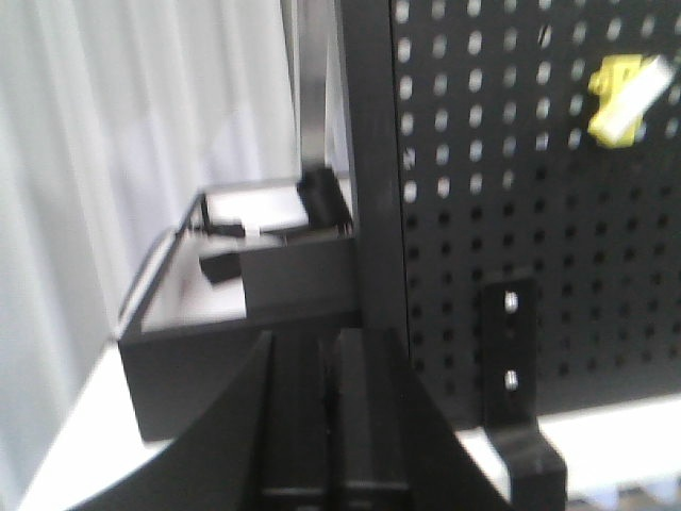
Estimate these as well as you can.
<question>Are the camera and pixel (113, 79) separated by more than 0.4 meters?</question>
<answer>Yes.</answer>
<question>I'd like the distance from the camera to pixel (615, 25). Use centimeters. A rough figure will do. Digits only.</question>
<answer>23</answer>
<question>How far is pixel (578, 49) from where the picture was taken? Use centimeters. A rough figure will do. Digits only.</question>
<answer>23</answer>
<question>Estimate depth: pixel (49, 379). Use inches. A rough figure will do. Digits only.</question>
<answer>40</answer>
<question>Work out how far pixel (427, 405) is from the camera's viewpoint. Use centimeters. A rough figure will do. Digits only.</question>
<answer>9</answer>
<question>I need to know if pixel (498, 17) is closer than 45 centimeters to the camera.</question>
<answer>Yes.</answer>
